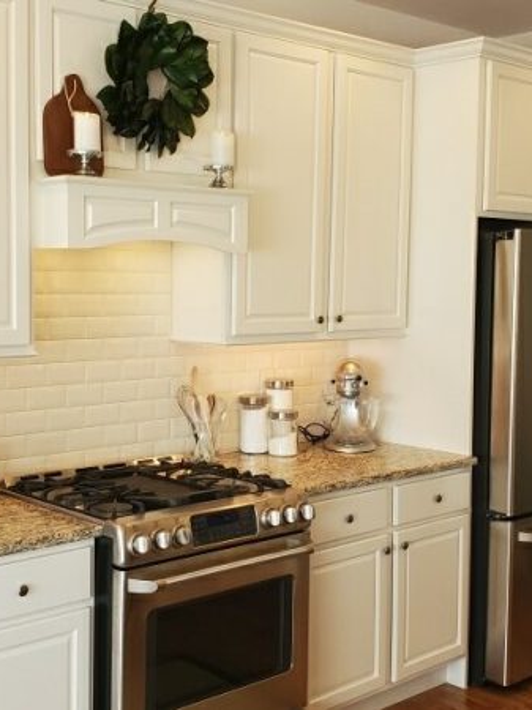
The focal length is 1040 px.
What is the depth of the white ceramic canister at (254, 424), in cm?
391.4
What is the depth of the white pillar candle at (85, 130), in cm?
295.5
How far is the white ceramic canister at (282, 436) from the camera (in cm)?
388.5
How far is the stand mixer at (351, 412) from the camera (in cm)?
405.5
